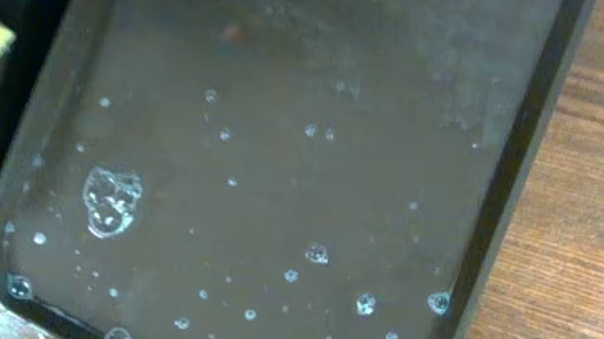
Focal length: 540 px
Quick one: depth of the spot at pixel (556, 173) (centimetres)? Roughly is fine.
29 cm or so.
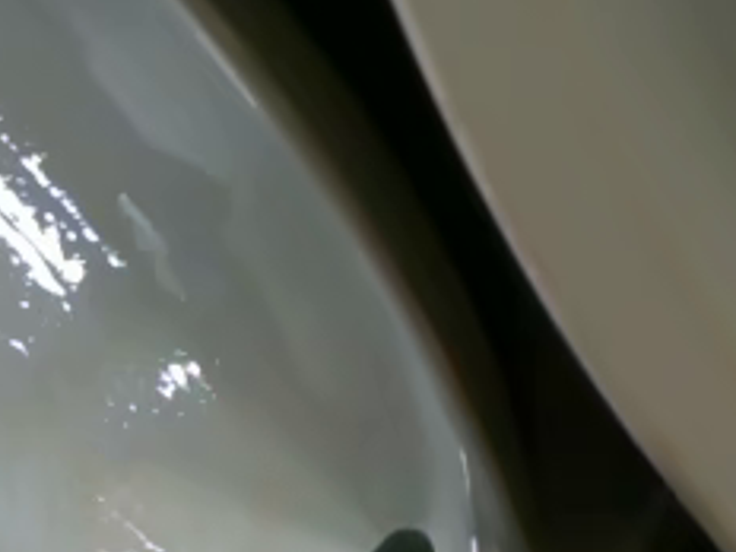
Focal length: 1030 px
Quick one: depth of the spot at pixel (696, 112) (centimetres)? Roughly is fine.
8 cm or so.
